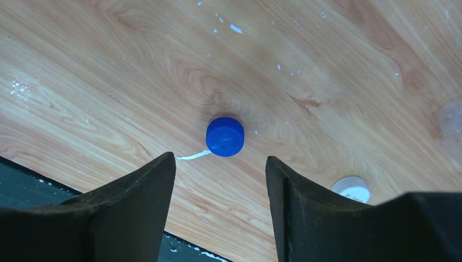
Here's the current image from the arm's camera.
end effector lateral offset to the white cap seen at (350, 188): 4.4in right.
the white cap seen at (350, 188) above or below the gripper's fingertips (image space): Below.
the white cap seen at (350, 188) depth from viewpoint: 8.0in.
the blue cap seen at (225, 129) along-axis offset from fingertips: 1.2in.
